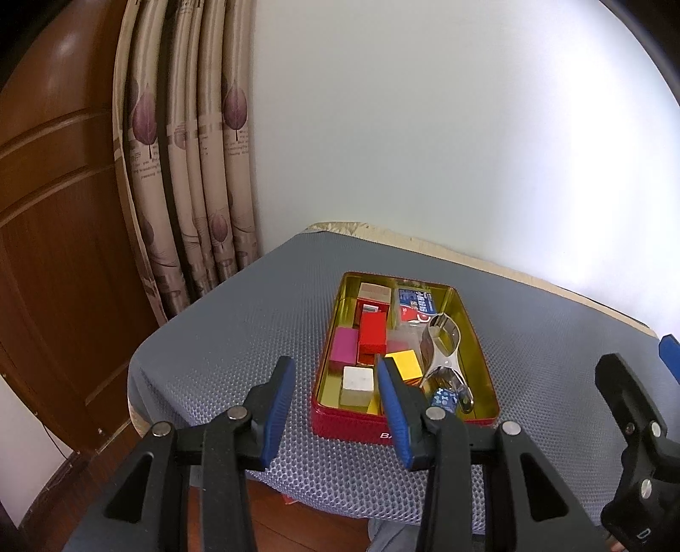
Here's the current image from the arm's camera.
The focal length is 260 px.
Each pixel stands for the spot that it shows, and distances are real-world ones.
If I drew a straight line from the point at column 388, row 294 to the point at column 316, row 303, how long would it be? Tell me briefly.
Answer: Roughly 11.3cm in a straight line.
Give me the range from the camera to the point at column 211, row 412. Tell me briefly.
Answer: Estimated at 22.6cm.
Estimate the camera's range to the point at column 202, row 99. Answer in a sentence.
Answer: It's about 47.8cm away.
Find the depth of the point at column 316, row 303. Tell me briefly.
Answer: 39.2cm from the camera.
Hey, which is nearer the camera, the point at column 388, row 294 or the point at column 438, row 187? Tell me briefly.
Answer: Going with the point at column 388, row 294.
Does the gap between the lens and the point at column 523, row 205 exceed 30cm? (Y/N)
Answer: Y
